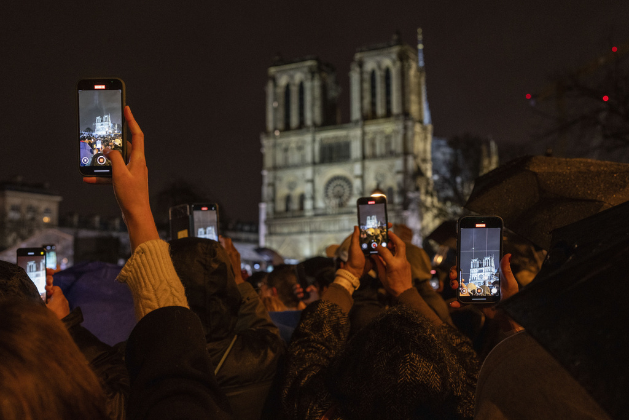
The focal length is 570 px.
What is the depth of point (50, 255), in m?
3.248
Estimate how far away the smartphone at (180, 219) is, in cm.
357.2
